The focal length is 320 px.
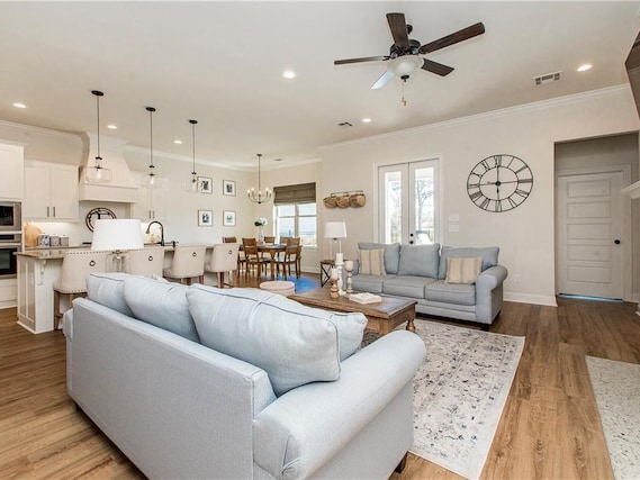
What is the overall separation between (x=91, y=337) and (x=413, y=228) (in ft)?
16.4

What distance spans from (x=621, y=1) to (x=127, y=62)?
4355mm

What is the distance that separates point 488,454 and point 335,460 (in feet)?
3.50

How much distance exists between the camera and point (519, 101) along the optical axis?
4487 mm

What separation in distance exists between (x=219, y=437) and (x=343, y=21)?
9.93 feet

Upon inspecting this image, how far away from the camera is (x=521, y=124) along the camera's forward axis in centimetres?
470

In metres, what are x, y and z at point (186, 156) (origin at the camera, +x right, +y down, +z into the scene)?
(-3.13, -1.94, 7.38)

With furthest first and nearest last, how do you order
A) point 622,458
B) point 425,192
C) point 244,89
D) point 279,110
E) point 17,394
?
1. point 425,192
2. point 279,110
3. point 244,89
4. point 17,394
5. point 622,458

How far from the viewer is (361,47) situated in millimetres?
3085

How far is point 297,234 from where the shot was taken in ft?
27.8

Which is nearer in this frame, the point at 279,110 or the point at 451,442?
the point at 451,442

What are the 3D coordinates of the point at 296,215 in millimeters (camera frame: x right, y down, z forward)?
(-632, -661, 8467)

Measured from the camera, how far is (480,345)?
3065 millimetres

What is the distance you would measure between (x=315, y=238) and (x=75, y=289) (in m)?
5.42

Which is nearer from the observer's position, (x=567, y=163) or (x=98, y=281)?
(x=98, y=281)

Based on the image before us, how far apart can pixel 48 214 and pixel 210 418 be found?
19.6 feet

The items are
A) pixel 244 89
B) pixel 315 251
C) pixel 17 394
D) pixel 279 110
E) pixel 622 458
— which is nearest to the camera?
pixel 622 458

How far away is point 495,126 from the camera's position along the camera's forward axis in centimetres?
490

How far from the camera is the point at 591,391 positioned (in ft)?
7.32

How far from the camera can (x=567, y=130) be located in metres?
4.42

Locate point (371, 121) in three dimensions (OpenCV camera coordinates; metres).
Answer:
(0.85, -1.94, 5.24)

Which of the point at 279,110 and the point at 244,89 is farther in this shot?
the point at 279,110

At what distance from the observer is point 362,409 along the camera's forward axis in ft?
3.41
